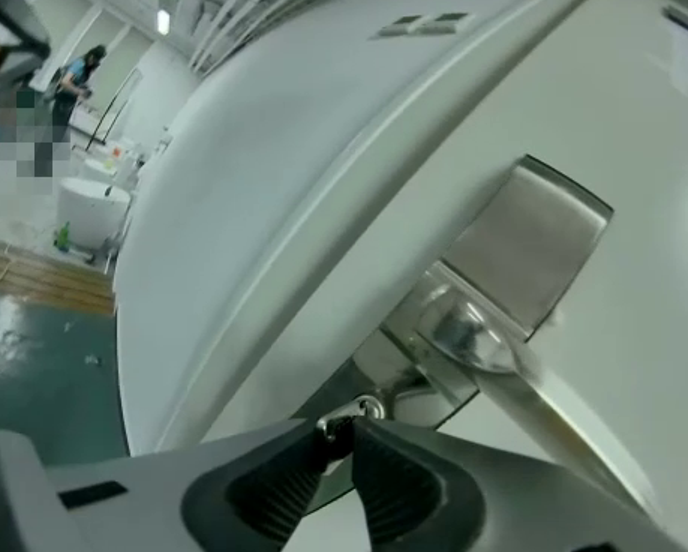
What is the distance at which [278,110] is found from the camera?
518 mm

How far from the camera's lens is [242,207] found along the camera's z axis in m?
0.417

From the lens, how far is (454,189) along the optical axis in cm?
16.0

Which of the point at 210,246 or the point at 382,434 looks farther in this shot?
the point at 210,246

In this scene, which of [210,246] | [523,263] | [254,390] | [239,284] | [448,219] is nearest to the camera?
[523,263]

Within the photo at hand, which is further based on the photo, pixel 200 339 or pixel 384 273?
pixel 200 339

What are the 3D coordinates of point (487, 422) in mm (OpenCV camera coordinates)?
(85, 82, 103)

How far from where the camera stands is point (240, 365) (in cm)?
25.6

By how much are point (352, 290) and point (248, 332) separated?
16.7 cm

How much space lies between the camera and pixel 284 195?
13.79 inches

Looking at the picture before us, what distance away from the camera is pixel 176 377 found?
381 mm

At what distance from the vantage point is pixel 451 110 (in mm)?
216

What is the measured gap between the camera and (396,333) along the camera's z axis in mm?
137

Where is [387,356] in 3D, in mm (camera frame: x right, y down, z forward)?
(28, 50, 135)

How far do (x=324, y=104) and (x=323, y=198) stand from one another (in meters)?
0.280

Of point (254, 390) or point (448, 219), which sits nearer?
point (448, 219)

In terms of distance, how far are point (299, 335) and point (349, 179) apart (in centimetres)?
18.1

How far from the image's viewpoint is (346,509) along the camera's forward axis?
0.384 feet

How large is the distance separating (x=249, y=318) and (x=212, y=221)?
340mm

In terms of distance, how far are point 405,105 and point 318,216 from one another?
0.181m

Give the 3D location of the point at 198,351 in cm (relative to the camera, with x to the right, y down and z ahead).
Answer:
(-26.9, 13.4, 35.6)

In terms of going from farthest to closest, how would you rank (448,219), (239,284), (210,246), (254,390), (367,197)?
(210,246)
(239,284)
(367,197)
(254,390)
(448,219)

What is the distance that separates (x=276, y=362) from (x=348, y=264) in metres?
0.108
